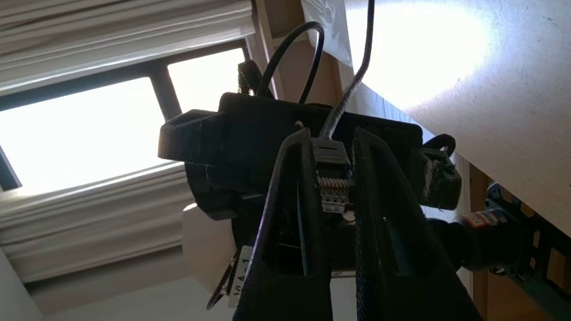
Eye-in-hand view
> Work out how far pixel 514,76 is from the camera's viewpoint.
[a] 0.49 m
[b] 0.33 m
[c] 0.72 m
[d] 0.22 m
a
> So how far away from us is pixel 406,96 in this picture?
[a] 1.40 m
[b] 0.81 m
b
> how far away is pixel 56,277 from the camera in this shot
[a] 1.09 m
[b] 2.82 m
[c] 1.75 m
b
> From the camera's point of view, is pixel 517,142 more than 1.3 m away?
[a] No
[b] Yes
a
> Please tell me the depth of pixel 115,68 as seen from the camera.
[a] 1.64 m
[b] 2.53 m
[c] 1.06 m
b
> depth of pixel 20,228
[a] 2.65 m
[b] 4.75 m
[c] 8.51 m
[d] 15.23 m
a
